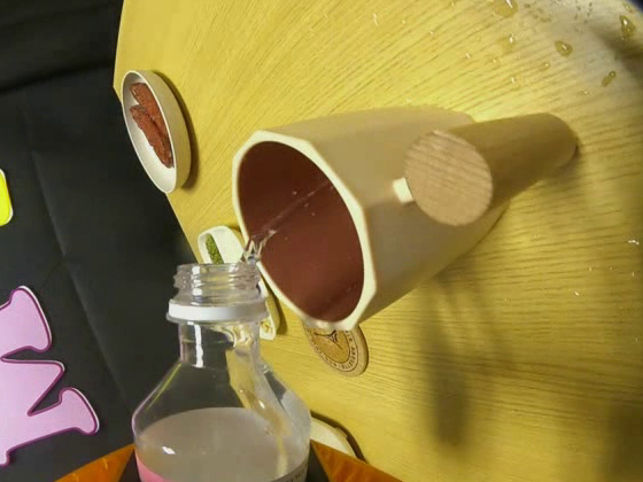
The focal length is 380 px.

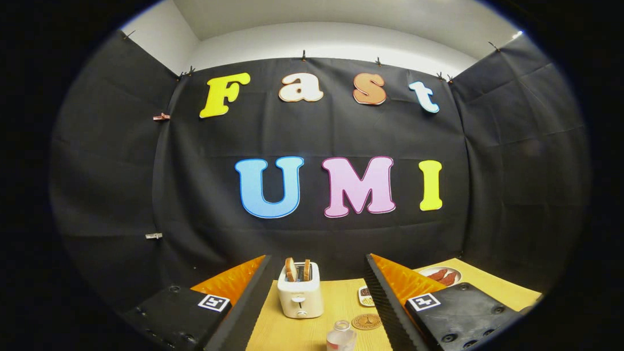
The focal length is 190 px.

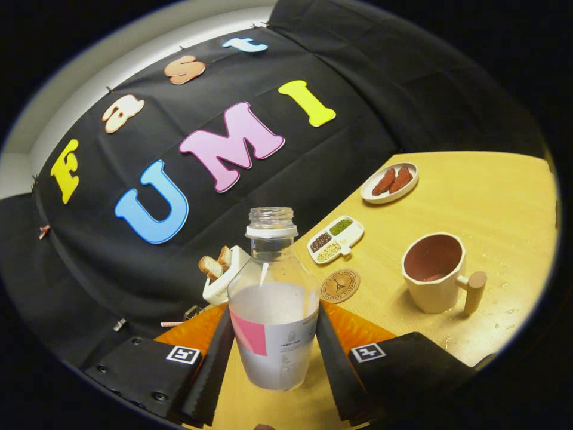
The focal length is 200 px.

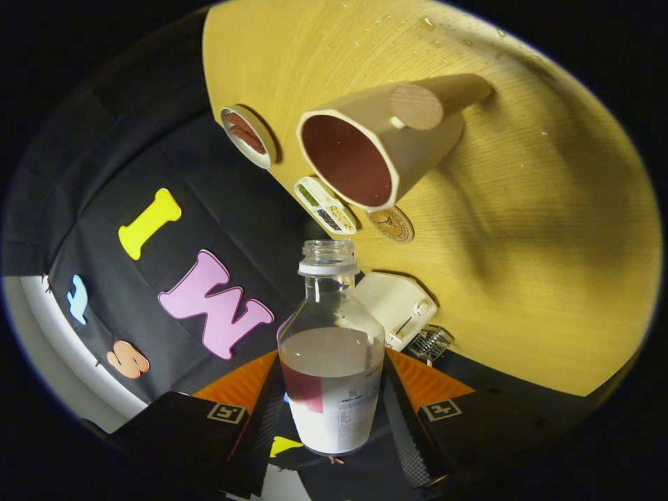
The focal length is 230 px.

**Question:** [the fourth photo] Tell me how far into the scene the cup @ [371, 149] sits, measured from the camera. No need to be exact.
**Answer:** Somewhere near 0.17 meters.

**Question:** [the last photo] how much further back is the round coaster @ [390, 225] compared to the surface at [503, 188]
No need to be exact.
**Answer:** Something like 0.19 meters.

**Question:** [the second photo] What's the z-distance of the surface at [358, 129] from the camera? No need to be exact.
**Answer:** About 0.89 meters from the camera.

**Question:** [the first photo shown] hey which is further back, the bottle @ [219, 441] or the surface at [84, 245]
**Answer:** The surface at [84, 245] is farther.

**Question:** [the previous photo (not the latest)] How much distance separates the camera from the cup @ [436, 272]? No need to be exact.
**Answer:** Somewhere near 0.21 meters.

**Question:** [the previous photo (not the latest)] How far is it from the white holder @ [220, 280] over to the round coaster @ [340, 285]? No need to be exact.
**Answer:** I'd say 0.26 meters.

